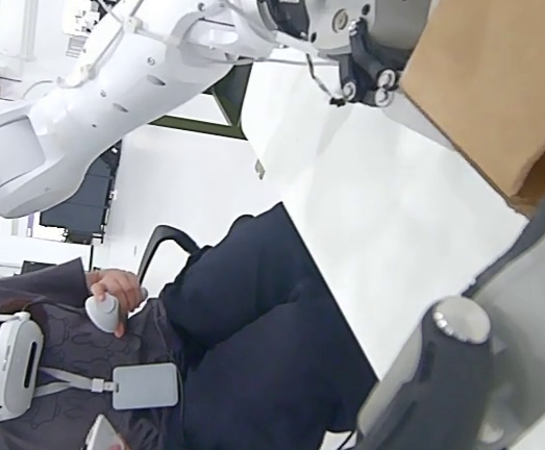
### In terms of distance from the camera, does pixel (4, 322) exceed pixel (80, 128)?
Yes

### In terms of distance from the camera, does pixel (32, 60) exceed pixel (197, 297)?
Yes

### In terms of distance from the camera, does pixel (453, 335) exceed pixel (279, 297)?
No

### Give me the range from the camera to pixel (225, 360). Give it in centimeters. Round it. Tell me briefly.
77 centimeters, roughly.

